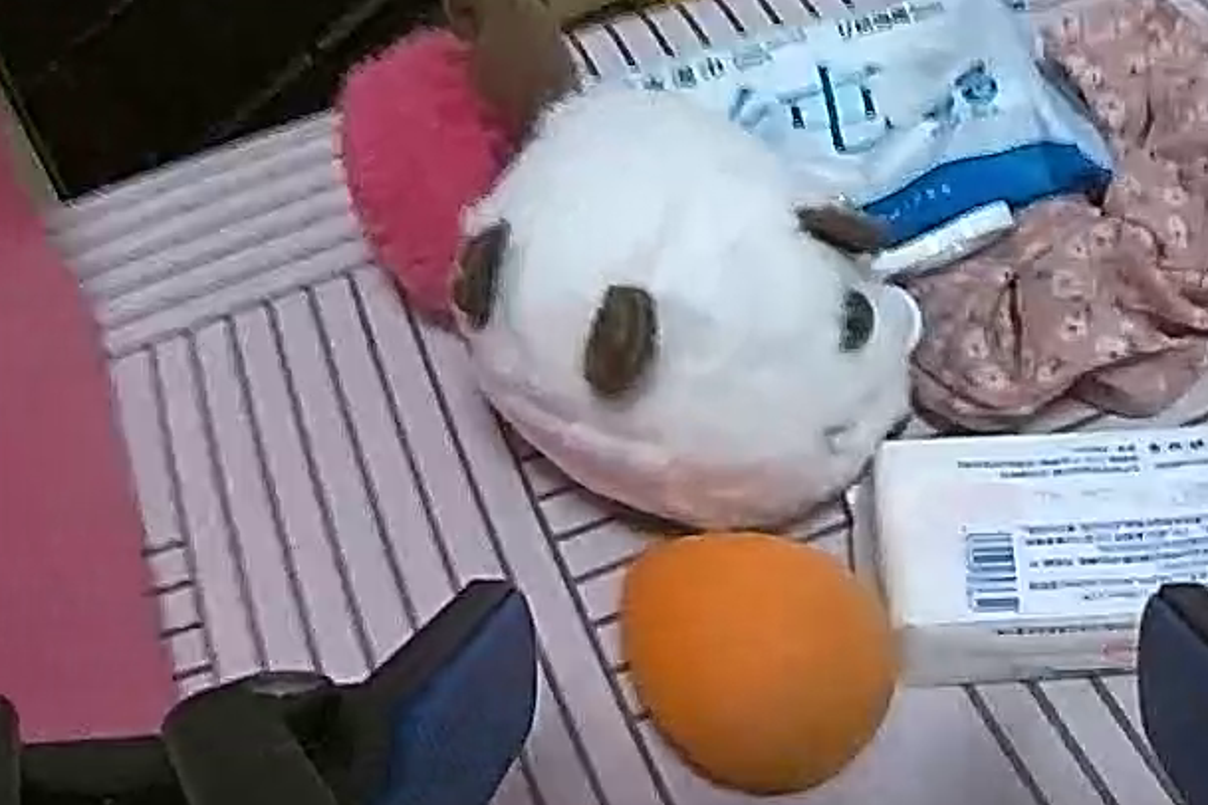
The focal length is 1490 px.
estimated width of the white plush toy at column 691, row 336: 8.0 cm
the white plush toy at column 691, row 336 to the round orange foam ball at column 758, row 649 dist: 5.0 cm
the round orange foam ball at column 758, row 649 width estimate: 4.3 cm
